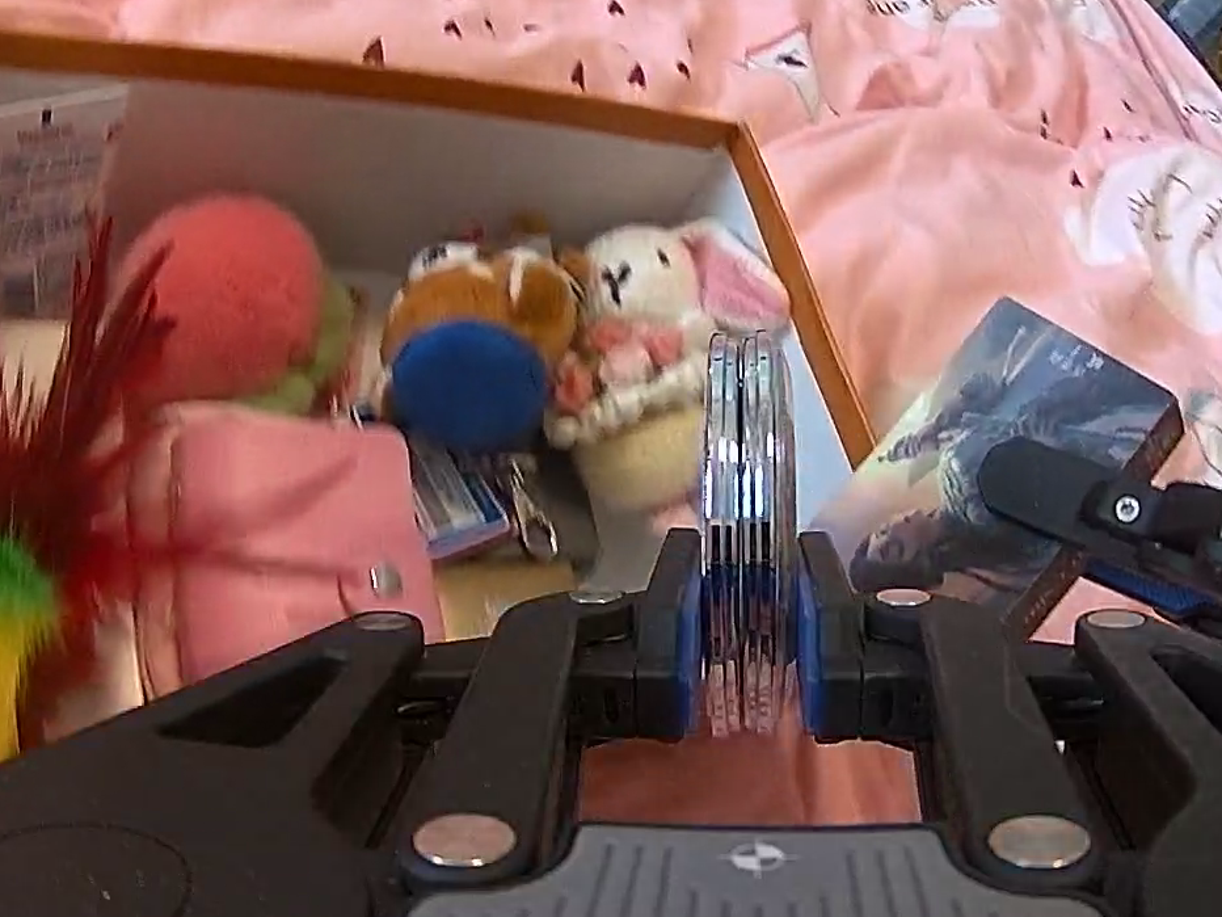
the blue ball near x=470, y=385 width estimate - 5.0 cm
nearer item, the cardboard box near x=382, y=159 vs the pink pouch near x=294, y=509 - the pink pouch
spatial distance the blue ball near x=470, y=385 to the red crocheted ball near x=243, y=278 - 8.8 cm
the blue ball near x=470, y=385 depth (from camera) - 29.4 cm
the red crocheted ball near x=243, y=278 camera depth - 29.4 cm
